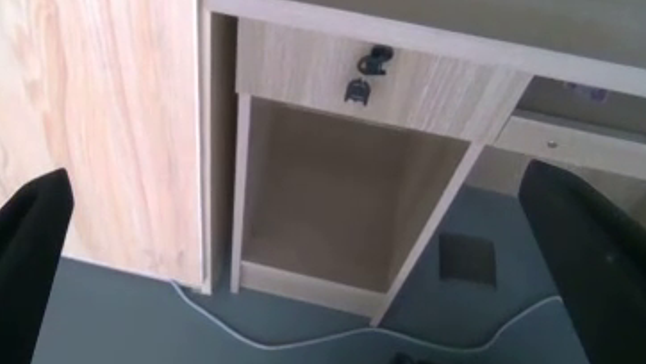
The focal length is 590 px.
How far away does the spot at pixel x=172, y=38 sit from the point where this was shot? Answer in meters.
0.594m
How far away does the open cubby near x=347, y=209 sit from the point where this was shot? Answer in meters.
1.137m
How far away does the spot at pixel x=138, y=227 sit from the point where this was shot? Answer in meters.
0.905m
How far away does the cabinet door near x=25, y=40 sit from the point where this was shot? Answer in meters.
0.624m
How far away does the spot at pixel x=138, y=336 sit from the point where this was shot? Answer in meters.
1.042m
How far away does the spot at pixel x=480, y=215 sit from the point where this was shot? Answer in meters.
1.314m
